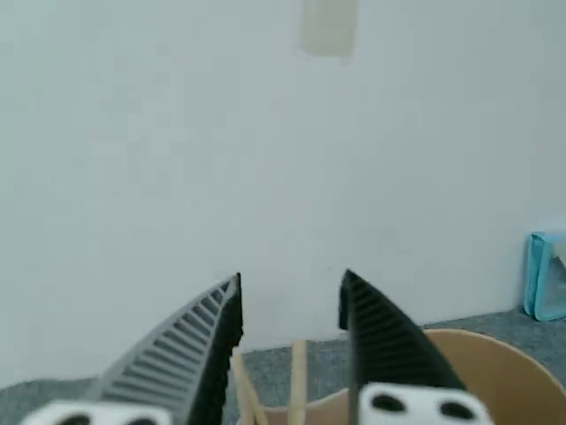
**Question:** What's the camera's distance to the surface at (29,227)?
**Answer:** I'd estimate 35.2 centimetres.

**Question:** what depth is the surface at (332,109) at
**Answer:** That's 38.4 centimetres.

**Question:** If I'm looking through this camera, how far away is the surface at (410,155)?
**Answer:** Looks like 42.4 centimetres.

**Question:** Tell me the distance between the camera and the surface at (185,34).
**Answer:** 32.8 centimetres.

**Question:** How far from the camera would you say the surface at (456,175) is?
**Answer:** Close to 44.8 centimetres.

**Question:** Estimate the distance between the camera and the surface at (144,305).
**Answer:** Its depth is about 41.0 centimetres.

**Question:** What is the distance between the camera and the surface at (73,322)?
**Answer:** Roughly 39.7 centimetres.

